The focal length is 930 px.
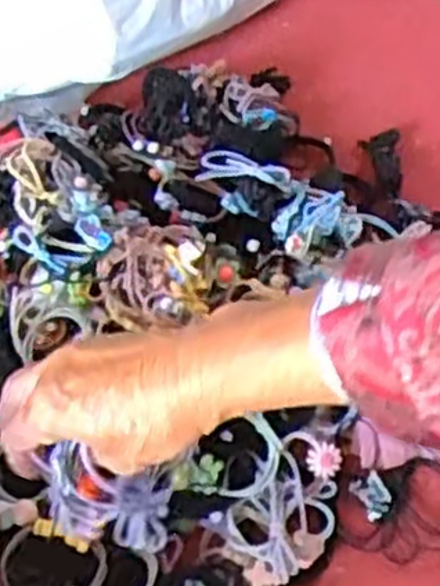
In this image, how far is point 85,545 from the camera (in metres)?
0.520

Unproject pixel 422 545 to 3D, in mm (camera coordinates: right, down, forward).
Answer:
(116, 142, 546)

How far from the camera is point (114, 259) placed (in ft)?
1.915

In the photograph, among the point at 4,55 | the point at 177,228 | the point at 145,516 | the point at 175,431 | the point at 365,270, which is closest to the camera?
the point at 365,270

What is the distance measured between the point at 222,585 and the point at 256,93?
377 millimetres

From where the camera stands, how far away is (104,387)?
1.425 feet

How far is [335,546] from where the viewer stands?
0.545 m

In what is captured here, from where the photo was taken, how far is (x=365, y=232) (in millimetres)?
641

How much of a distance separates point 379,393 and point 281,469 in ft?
0.712

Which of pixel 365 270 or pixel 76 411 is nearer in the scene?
pixel 365 270

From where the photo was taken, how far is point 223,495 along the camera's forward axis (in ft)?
1.811

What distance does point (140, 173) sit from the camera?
0.686 m

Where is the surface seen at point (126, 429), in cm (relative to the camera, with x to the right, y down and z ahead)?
(-4.2, 6.1, 43.2)

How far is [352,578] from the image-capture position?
21.23 inches

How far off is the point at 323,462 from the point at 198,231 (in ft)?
0.575

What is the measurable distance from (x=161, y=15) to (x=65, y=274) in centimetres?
26.8

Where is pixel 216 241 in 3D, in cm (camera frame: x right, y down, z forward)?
(-0.2, -3.6, 63.5)

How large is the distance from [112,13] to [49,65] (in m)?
0.076

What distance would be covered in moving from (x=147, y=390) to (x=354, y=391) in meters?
0.105

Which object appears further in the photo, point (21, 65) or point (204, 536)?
point (21, 65)

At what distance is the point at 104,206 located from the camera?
62.2cm

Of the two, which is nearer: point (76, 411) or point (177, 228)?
point (76, 411)

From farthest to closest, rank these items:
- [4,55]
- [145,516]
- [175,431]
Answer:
[4,55], [145,516], [175,431]
